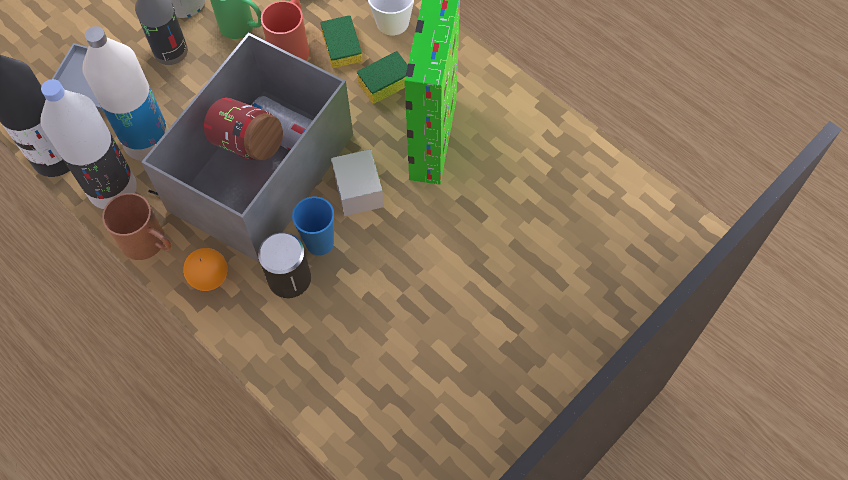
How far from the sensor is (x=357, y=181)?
169.2 centimetres

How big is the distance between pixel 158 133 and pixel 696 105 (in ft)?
5.419

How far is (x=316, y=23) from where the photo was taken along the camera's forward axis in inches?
75.53

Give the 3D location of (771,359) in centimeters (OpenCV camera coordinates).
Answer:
(87.3, 30.0, 247.2)

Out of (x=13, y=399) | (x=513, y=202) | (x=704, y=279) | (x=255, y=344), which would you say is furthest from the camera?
(x=13, y=399)

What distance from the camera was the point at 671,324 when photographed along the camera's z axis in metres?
1.338

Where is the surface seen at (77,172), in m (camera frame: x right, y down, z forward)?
(-0.574, -0.112, 1.629)

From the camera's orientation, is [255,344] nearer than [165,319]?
Yes

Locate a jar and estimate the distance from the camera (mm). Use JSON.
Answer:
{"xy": [243, 129], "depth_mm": 1589}

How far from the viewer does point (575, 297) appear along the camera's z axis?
5.445 feet

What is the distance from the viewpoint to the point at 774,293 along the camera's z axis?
2.550m

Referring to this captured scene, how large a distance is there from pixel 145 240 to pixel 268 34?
1.444ft

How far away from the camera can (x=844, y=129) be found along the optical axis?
2.767 m

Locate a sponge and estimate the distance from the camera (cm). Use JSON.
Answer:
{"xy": [341, 41], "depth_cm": 186.1}

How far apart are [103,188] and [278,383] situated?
453 mm

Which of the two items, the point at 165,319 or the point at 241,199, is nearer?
the point at 241,199

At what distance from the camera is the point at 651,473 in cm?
235.0

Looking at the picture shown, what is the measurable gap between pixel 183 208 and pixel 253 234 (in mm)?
150

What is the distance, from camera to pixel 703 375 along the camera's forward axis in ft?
8.055
